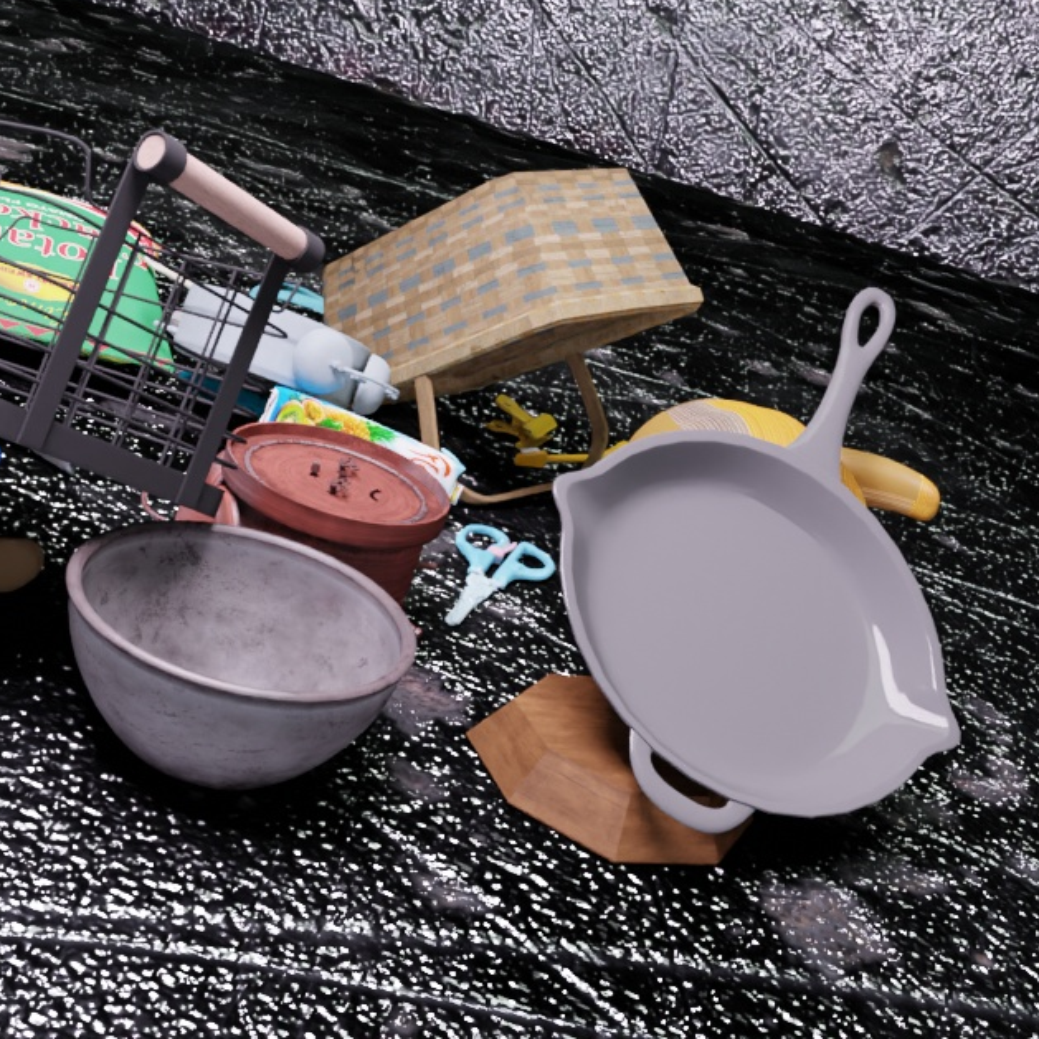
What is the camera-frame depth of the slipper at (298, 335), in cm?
118.5
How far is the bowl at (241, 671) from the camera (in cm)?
62.8
